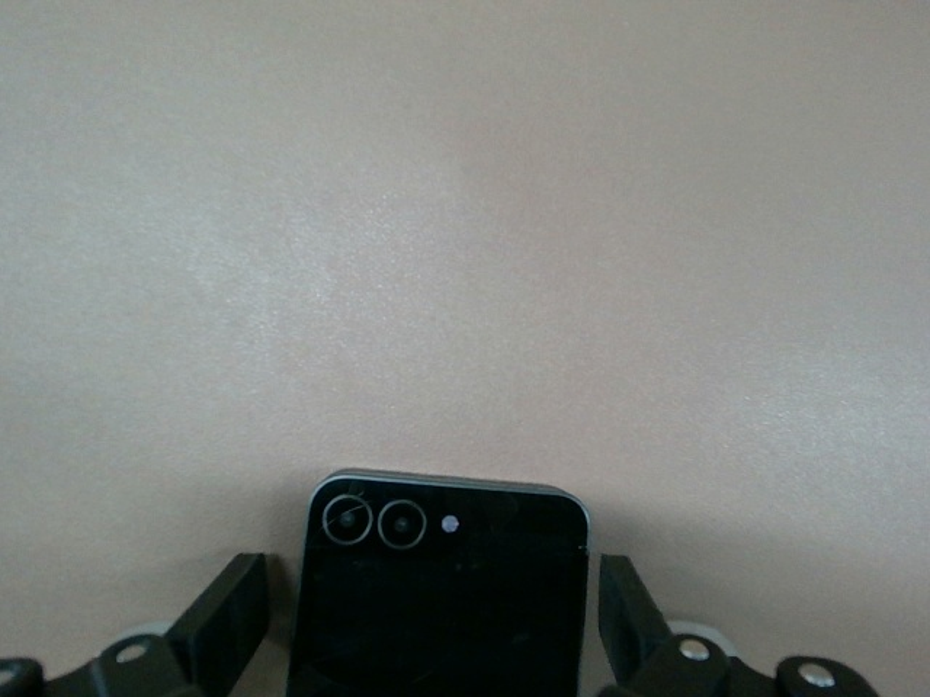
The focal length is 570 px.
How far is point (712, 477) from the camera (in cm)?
16.1
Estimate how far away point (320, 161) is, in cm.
15.9
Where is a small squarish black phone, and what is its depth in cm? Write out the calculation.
Location: (443, 584)
Endpoints: (301, 582), (585, 603)
Span in pixels = sqrt((585 - 301)^2 + (603 - 582)^2) = 285 px
Physical span: about 7.2 cm
Distance = focal length * physical span / span in pixels = 570 * 7.2 / 285 = 14.4 cm
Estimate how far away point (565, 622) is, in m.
0.143
